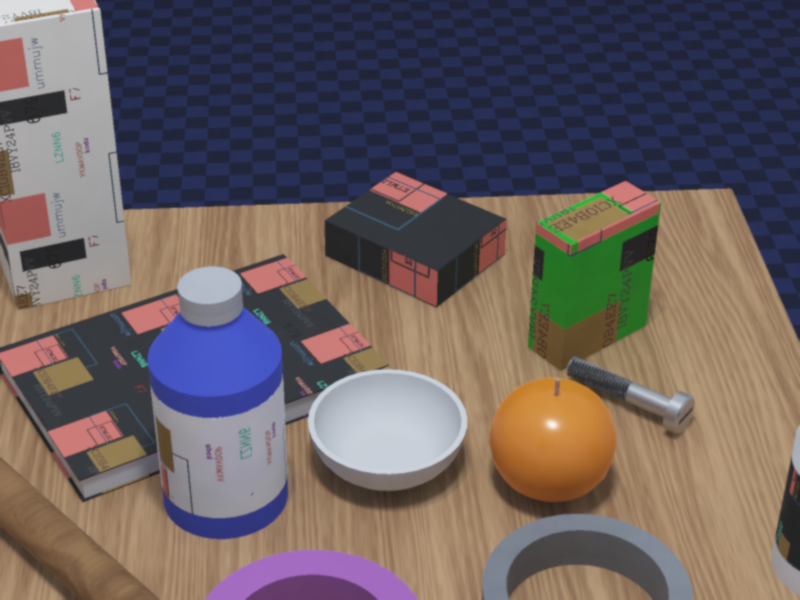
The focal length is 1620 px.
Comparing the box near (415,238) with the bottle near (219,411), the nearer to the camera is the bottle.
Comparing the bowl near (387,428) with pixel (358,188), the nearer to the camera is the bowl near (387,428).
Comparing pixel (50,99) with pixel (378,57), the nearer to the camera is pixel (50,99).
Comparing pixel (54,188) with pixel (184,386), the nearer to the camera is pixel (184,386).
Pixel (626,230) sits 90 centimeters from the camera.
